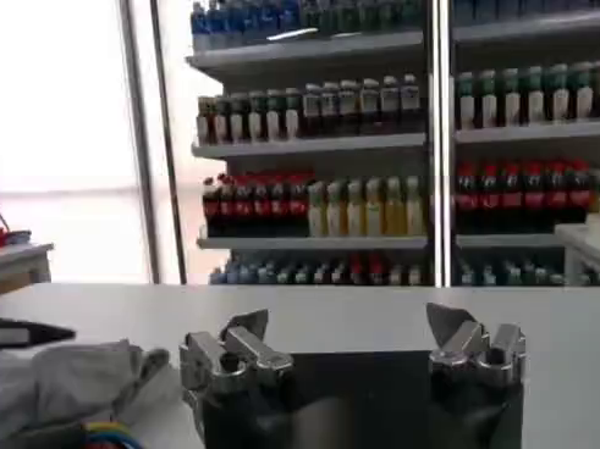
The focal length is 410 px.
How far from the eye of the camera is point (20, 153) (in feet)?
8.596

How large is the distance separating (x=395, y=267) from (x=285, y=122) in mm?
690

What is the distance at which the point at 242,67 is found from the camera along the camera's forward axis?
162.6cm

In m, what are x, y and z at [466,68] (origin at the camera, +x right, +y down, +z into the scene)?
(0.658, -0.615, 1.547)

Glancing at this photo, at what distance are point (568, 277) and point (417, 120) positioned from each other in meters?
0.711

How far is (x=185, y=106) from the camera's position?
222.7cm

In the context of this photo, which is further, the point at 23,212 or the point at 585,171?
the point at 23,212

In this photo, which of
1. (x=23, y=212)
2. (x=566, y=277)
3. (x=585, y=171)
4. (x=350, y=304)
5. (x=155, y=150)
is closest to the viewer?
(x=350, y=304)

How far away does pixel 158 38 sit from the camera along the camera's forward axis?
150.0cm

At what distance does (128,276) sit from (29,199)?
0.792 metres

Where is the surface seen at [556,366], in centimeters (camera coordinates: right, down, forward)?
(27.1, 15.0, 39.7)

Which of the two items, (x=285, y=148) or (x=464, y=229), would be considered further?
(x=285, y=148)

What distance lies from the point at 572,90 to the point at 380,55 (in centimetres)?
66.4

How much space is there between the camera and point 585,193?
4.041 feet

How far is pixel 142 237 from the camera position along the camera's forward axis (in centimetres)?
248.3

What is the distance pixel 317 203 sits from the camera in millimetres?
1507

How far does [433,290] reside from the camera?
64.5 centimetres

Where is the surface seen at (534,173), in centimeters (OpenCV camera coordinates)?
(78.8, -17.0, 128.4)

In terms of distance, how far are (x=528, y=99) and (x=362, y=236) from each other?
28.54 inches

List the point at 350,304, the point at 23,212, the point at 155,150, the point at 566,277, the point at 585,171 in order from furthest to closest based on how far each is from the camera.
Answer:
the point at 23,212 > the point at 155,150 > the point at 585,171 > the point at 566,277 > the point at 350,304

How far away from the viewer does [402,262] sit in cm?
157.0

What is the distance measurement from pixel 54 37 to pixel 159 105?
2.352 feet

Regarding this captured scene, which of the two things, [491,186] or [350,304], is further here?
[491,186]
